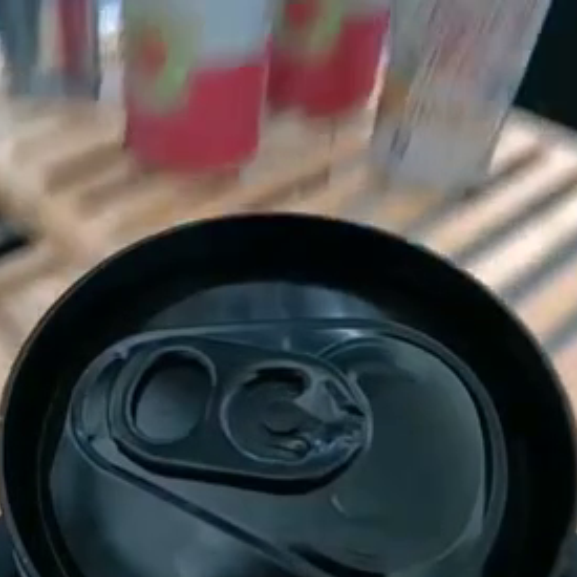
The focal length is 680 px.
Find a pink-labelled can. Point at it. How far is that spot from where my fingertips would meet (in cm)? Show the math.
Where the fingertips would meet: at (264, 496), depth ≈ 10.9 cm
Pink-labelled can: at (194, 40), depth ≈ 27.6 cm
Ahead = object depth - fingertip depth = 27.6 - 10.9 = 16.7 cm
Right of the fingertips ≈ -1.2 cm
Down from the fingertips ≈ -15.7 cm
Straight-line distance = √(ahead² + right² + down²) = √(16.7² + (-1.2)² + (-15.7)²) = 23.0 cm
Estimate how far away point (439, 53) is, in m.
0.28
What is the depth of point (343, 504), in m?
0.07
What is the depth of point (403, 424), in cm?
7.4
